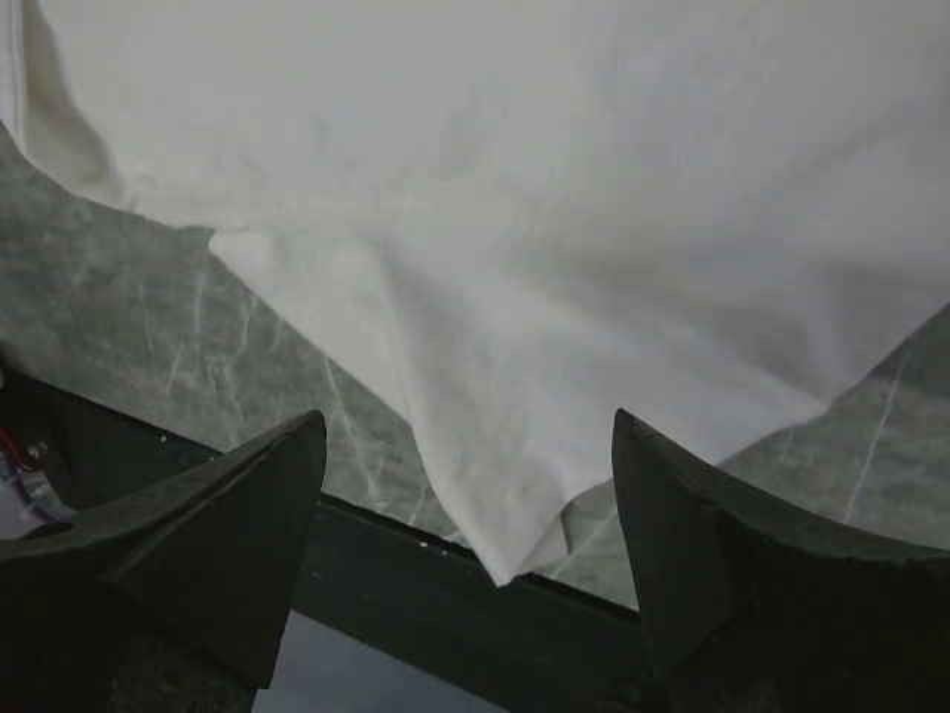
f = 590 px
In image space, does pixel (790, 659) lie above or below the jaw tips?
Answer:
below
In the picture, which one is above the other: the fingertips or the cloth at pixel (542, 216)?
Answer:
the cloth at pixel (542, 216)
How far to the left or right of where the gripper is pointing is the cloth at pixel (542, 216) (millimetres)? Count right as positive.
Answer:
22
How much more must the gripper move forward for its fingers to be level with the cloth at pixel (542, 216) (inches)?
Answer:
2.6
